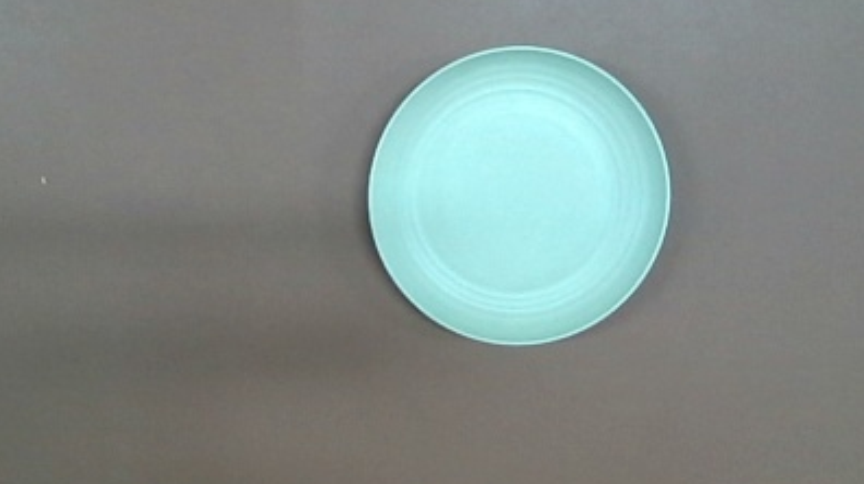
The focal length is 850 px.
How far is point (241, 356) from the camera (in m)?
0.679
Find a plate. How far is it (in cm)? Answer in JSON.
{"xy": [520, 168], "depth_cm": 64.4}
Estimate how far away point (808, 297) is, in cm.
66.4
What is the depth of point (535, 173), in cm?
64.4
